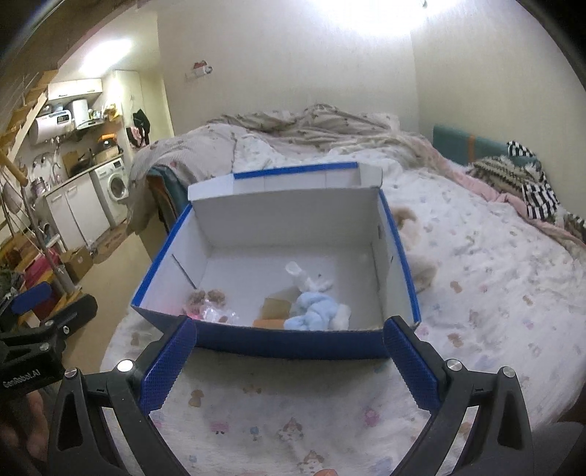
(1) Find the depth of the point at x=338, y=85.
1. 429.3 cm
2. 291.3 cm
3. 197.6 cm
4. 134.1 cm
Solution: 4
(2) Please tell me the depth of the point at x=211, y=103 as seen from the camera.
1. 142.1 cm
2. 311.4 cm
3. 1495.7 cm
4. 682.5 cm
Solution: 1
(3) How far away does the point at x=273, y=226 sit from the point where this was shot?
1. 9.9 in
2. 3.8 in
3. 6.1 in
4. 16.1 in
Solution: 4
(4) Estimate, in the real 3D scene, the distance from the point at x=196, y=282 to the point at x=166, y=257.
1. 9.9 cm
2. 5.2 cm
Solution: 1
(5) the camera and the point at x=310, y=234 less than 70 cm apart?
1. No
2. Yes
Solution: 2
